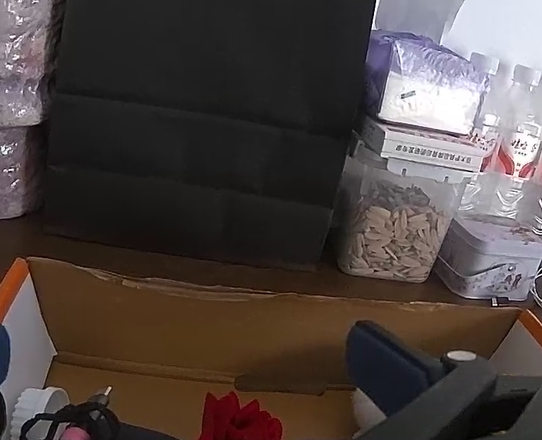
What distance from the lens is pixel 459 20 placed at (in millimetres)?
522

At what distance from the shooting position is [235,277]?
45.6 cm

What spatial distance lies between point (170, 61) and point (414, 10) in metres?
0.225

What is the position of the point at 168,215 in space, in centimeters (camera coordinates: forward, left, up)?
(45.3, 8.9, 0.4)

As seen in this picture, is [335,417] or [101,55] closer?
[335,417]

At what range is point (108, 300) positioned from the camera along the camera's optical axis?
283 mm

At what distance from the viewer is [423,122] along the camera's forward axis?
0.425 m

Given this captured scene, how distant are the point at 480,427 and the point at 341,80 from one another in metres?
0.363

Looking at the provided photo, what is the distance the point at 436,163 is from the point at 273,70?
6.01 inches

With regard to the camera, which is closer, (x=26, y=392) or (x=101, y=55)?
(x=26, y=392)

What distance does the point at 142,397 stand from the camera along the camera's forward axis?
287 millimetres

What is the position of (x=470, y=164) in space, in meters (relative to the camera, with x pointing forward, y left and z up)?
(0.421, -0.169, 0.045)

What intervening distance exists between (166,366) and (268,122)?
218 millimetres

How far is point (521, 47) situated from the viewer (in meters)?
0.543

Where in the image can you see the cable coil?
(76, 438)

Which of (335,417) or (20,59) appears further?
(20,59)

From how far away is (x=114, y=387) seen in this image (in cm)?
28.9

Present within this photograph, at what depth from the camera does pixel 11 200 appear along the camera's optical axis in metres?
0.443
